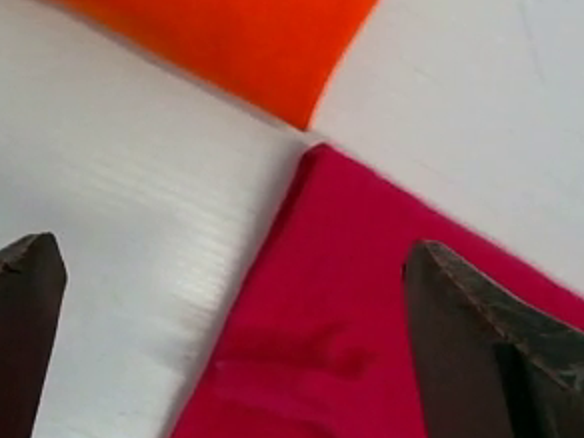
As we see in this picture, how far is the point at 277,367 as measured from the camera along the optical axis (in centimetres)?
26.7

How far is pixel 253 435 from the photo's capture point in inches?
10.42

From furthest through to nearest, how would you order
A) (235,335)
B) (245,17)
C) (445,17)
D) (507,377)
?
(445,17), (235,335), (245,17), (507,377)

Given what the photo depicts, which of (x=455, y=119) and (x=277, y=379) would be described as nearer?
(x=277, y=379)

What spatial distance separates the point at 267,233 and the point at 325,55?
64 millimetres

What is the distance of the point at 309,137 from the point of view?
0.271 metres

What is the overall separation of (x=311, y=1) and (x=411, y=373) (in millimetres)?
135

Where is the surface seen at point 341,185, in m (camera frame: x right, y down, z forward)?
(0.017, -0.012, 0.272)

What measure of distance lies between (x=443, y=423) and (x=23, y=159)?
6.46 inches

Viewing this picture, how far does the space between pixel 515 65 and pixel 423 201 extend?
2.61 inches

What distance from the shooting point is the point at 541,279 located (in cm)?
30.4

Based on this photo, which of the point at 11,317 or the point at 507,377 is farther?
the point at 11,317

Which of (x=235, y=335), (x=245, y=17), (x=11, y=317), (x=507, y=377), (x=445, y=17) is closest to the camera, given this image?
(x=507, y=377)

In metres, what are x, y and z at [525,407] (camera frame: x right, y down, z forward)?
(0.024, 0.019, 0.083)

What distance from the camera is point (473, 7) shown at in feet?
0.966

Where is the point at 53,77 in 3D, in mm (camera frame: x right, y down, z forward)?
(-75, -44, 239)

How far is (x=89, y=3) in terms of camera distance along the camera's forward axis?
0.228 meters

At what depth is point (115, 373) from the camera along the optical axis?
0.248 meters

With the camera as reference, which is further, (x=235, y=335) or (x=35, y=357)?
(x=235, y=335)

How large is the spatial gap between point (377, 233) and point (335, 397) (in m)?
0.058

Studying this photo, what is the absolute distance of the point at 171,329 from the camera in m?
0.255

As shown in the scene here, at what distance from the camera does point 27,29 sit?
236 mm

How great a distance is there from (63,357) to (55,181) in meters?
0.054
